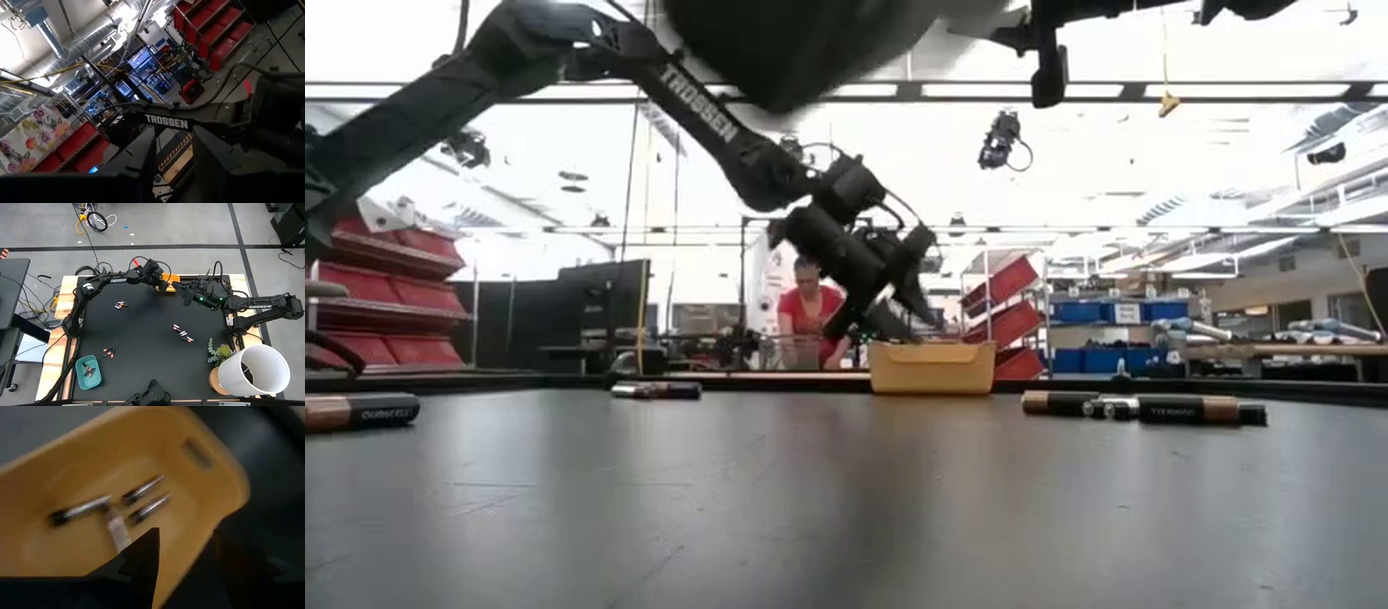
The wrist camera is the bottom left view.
> Looking at this frame, should the TCP go left to align with the yellow tray at pixel (94, 471)? Answer yes or no.
yes
> How far forward is the yellow tray at pixel (94, 471), measured from the fingertips along where the gripper points? No need to be exact.
about 6 cm
> In the end effector frame, what up/down move lines me up with the yellow tray at pixel (94, 471)? No need to be exact.
up: 3 cm
